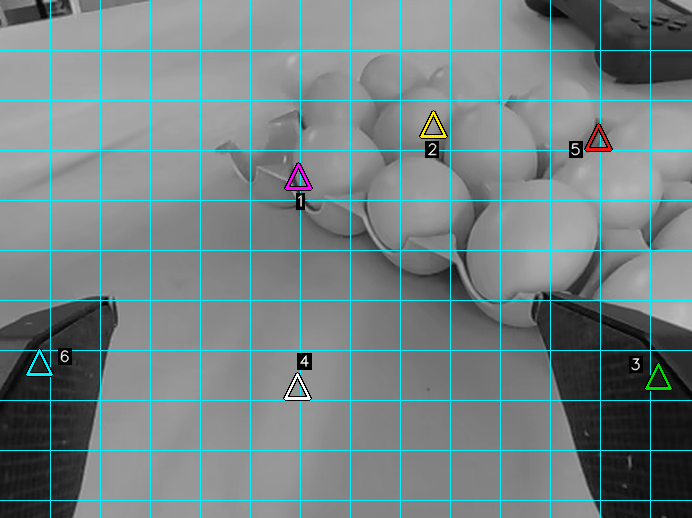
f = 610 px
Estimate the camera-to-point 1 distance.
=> 28.8 centimetres.
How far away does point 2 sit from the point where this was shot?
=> 30.5 centimetres.
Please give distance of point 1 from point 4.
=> 10.6 centimetres.
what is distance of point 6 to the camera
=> 7.1 centimetres.
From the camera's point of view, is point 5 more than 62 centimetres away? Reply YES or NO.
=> NO.
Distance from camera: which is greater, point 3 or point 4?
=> Point 4.
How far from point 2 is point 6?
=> 25.9 centimetres.
